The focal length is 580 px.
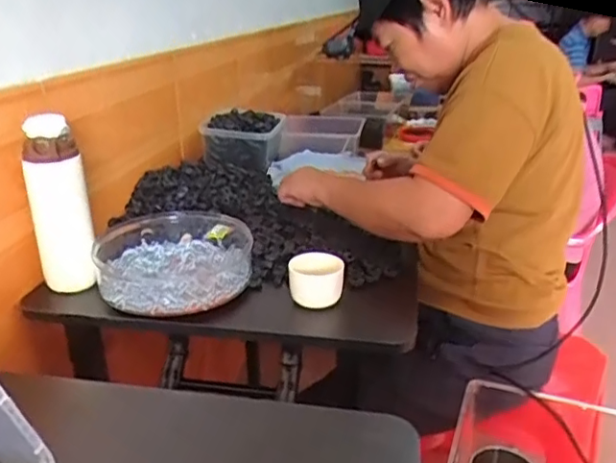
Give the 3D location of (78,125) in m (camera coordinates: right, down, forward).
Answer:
(-0.458, -0.211, 1.161)

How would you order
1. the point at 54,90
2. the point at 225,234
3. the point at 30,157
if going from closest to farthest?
the point at 30,157 < the point at 225,234 < the point at 54,90

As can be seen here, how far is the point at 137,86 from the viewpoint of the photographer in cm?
113.5

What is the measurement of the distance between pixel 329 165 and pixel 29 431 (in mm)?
964

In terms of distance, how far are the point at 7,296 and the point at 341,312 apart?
42.8 cm

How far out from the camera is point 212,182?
1.036 metres

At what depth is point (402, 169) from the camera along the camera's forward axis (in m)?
1.057

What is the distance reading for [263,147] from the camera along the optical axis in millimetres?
1228

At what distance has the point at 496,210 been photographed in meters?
0.881

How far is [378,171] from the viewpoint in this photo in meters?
1.075

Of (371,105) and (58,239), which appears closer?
(58,239)

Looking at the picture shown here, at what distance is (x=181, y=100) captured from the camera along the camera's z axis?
1.189m

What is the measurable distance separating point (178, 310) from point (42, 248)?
20.8cm

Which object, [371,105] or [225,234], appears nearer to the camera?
[225,234]

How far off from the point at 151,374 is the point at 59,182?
47.7cm

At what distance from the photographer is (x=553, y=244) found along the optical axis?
36.90 inches

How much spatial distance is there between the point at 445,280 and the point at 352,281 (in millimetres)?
264

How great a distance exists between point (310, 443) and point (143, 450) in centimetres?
14.5

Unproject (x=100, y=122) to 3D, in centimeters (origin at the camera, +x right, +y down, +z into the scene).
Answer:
(-41.7, -21.9, 116.9)

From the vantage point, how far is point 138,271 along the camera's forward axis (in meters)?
0.744

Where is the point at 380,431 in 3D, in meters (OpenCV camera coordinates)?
(0.064, 0.176, 0.512)

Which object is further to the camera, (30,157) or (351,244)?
(351,244)

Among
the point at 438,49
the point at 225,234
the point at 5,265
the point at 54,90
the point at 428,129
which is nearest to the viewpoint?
the point at 5,265
